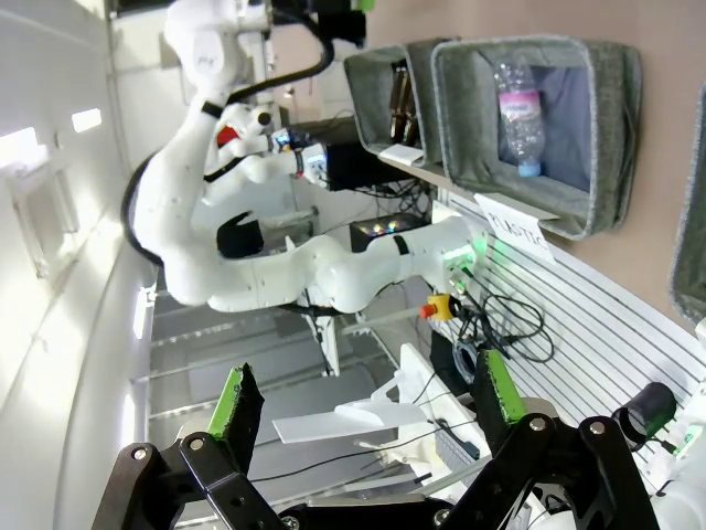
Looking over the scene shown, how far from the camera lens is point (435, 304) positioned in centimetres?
112.8

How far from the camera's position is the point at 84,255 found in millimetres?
3114

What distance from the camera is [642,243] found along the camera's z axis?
388mm

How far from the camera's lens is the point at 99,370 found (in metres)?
2.763

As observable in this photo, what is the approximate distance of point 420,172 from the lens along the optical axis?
77.5 cm

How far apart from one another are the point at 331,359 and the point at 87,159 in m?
3.578

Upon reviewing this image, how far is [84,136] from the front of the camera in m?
3.663

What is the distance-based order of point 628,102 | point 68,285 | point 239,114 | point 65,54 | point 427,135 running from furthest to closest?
point 65,54 → point 68,285 → point 239,114 → point 427,135 → point 628,102

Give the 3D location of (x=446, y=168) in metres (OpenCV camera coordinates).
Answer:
(0.144, -0.162, 0.599)

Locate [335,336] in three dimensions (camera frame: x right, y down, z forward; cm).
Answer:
(-10.5, 38.2, 239.0)

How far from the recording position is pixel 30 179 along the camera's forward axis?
227.3cm

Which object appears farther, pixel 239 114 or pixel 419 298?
pixel 419 298

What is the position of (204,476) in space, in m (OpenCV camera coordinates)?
(-0.036, 0.050, 0.085)

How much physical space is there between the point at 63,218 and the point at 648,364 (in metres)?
3.805

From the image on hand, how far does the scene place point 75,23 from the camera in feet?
11.225

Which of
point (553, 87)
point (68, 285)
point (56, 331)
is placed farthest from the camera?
point (68, 285)

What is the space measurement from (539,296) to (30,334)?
2626 millimetres

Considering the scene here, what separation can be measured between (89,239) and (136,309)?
132.5 cm

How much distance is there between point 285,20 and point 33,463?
2.269 m

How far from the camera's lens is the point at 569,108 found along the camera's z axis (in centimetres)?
43.5

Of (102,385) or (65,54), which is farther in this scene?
(65,54)

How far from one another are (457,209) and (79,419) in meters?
2.652

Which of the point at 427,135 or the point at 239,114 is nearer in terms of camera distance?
the point at 427,135
